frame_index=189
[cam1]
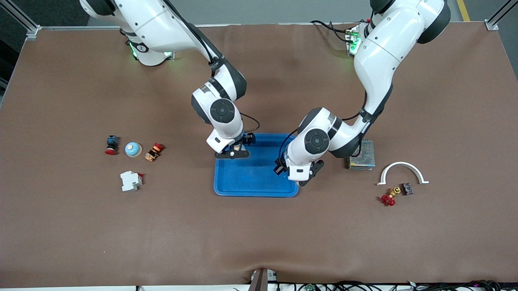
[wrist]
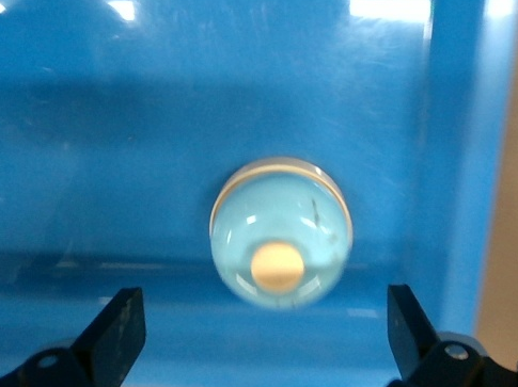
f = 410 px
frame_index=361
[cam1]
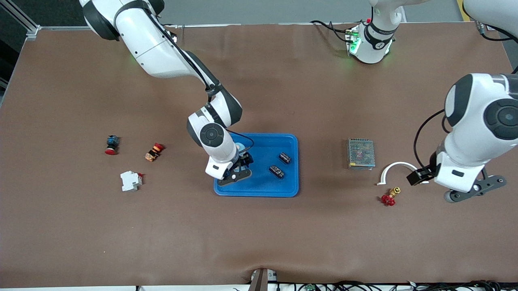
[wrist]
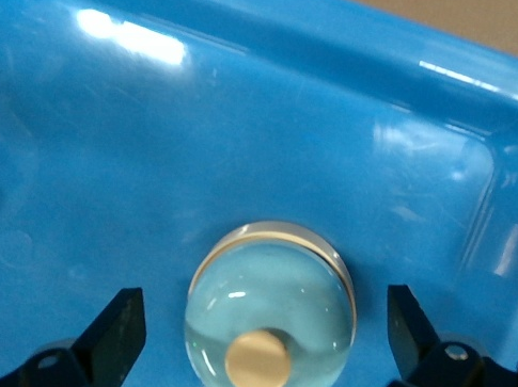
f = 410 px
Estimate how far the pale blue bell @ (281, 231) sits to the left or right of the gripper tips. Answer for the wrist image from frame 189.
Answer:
right: 0.006 metres
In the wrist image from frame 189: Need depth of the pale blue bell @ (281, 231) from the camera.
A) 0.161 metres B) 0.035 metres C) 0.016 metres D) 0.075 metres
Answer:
A)
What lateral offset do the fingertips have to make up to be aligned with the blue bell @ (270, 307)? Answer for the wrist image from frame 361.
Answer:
right: 0.004 metres
